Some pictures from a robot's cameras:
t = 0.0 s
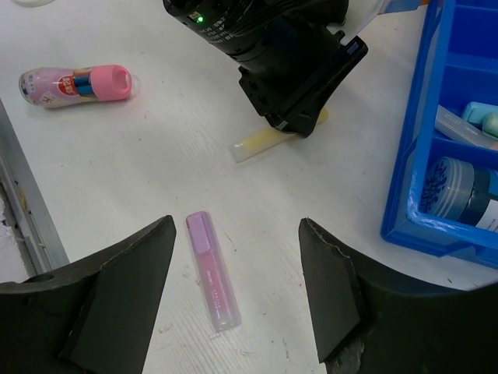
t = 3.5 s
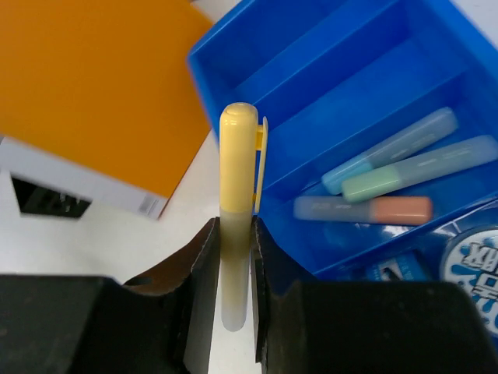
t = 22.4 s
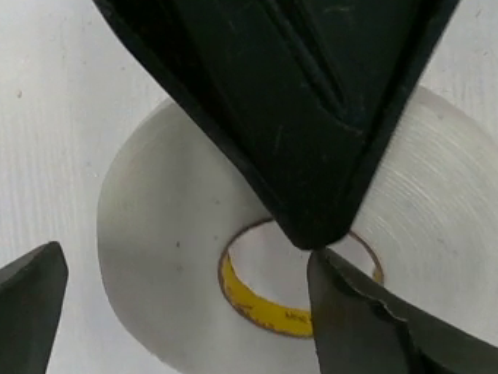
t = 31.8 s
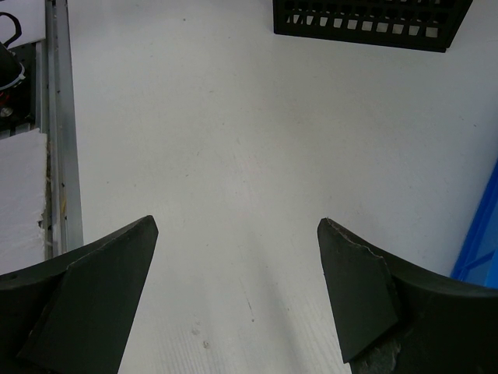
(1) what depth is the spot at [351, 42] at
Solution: 46.4 centimeters from the camera.
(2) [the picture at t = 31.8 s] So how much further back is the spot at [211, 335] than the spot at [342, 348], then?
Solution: Something like 16.7 centimeters.
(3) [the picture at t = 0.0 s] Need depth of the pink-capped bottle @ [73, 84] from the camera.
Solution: 37.3 centimeters.
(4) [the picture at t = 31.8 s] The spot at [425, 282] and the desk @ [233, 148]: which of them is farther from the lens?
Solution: Probably the desk @ [233, 148].
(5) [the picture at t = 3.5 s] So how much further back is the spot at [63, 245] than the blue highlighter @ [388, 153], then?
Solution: The spot at [63, 245] is 27.2 centimeters farther back.
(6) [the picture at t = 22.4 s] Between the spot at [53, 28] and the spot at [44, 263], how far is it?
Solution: The distance is about 14.1 centimeters.
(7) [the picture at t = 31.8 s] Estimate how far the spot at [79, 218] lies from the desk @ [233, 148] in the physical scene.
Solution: Approximately 20.4 centimeters.
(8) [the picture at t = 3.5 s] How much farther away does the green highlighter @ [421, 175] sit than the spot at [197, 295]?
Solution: Roughly 16.4 centimeters.
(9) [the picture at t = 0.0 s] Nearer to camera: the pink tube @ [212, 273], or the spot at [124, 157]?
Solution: The closer one is the pink tube @ [212, 273].
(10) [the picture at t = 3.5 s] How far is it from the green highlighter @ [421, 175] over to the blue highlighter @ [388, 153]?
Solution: The distance is about 3.3 centimeters.
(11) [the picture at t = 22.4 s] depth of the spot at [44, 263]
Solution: 12.9 centimeters, roughly.
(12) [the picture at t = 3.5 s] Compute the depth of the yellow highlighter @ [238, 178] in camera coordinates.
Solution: Roughly 12.1 centimeters.
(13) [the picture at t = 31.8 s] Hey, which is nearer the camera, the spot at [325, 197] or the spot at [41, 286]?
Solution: The spot at [41, 286] is closest.
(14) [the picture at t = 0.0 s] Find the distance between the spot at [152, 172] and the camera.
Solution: 35.6 centimeters or so.
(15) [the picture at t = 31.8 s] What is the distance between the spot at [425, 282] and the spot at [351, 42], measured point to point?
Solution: roughly 47.8 centimeters
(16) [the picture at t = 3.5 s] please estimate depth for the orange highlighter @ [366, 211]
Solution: The camera is 26.1 centimeters from the orange highlighter @ [366, 211].
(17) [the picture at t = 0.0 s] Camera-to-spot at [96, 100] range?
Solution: Somewhere near 38.9 centimeters.
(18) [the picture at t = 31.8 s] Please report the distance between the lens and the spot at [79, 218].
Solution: The depth is 36.1 centimeters.
